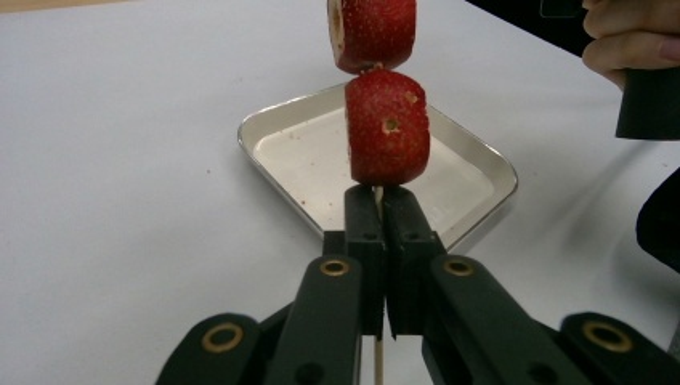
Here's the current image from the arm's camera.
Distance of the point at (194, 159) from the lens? 224 millimetres
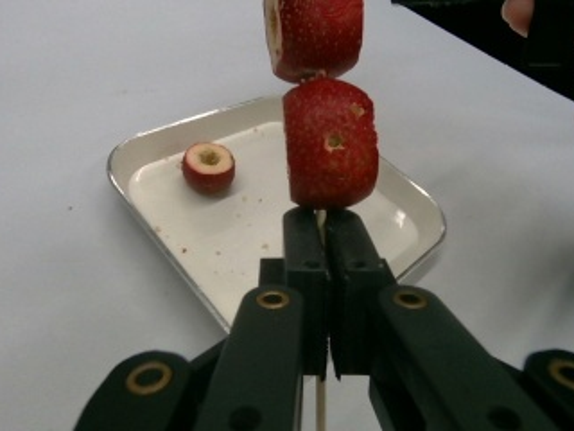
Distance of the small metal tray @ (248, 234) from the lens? 207 millimetres
